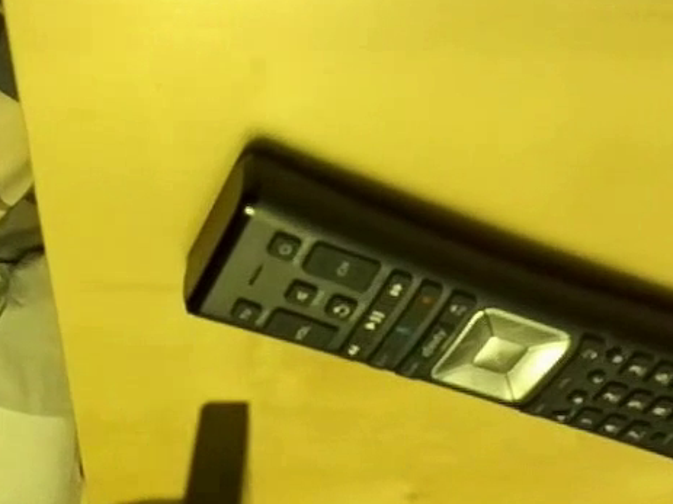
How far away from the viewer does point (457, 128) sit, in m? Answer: Close to 0.306 metres.
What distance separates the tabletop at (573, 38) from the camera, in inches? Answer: The tabletop at (573, 38) sits about 11.4 inches away.
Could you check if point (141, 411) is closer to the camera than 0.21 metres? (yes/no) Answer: No.
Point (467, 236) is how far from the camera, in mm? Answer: About 330 millimetres.
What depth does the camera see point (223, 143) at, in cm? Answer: Maybe 30.4 centimetres.
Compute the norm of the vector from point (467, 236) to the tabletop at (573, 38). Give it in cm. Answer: Best guess: 6.9 centimetres.
